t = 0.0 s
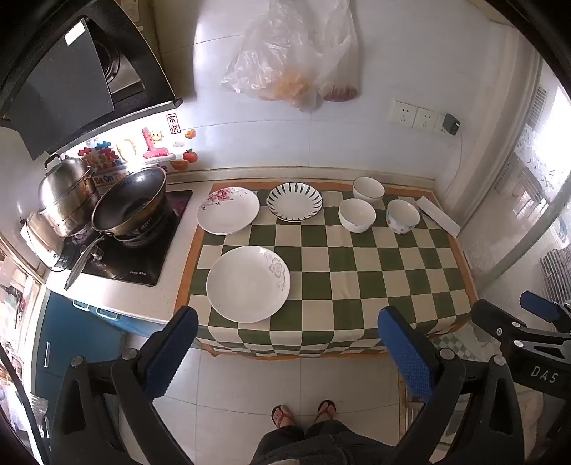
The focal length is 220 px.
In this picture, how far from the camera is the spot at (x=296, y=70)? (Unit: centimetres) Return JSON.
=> {"answer_cm": 39.2}
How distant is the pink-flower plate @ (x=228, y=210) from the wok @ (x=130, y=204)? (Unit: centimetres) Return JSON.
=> {"answer_cm": 38.7}
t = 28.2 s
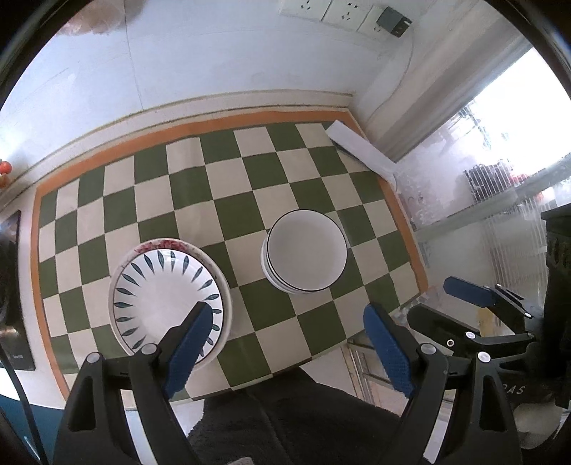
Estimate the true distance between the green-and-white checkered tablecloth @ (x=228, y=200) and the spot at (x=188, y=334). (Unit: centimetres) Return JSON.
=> {"answer_cm": 32.5}
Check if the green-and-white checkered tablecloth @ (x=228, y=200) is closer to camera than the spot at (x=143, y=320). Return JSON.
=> {"answer": false}
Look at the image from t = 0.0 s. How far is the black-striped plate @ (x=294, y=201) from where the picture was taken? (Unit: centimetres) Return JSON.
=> {"answer_cm": 74.9}
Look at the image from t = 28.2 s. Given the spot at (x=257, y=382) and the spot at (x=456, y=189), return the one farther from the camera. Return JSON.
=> {"answer": "spot at (x=456, y=189)"}
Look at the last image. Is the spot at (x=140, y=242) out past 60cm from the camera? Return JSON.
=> {"answer": false}
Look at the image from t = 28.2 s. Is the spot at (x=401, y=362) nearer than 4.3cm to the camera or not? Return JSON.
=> {"answer": false}
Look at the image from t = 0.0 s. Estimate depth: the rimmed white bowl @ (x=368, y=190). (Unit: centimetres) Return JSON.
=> {"answer_cm": 74.7}
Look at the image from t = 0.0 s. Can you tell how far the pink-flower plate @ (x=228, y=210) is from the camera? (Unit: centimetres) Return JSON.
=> {"answer_cm": 72.4}
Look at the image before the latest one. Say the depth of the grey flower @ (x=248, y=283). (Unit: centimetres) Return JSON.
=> {"answer_cm": 57.7}
